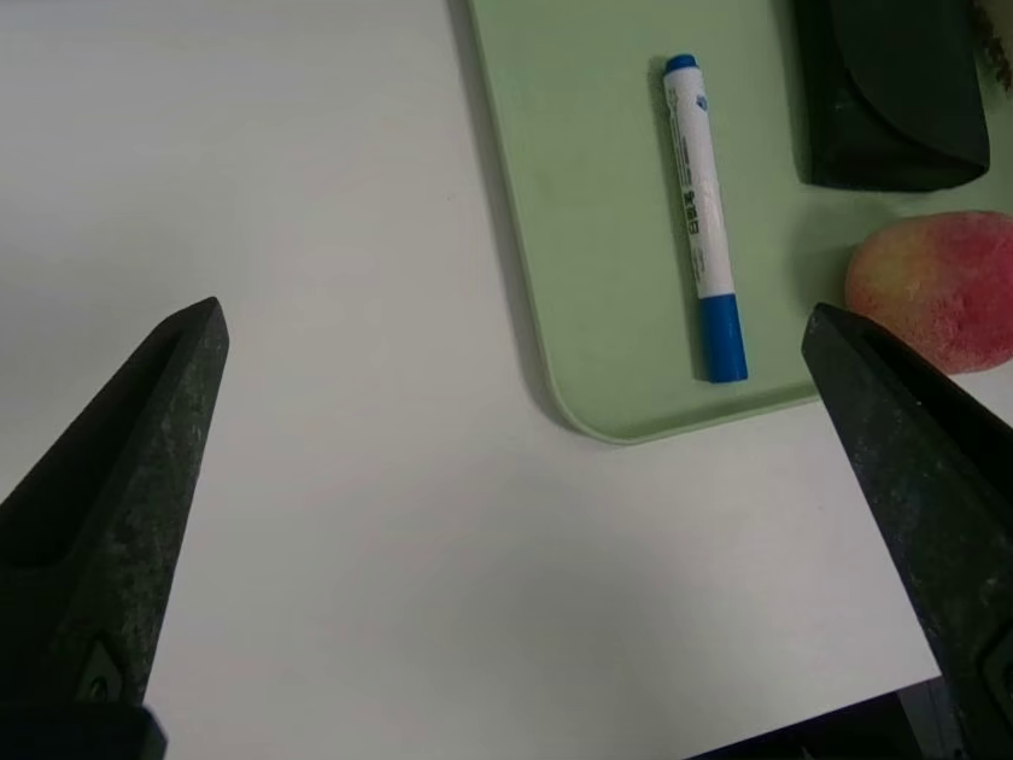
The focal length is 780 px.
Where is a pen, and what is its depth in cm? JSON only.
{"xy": [680, 74], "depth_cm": 33.5}
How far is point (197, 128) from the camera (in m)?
0.32
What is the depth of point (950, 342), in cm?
31.0
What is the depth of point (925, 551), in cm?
9.4
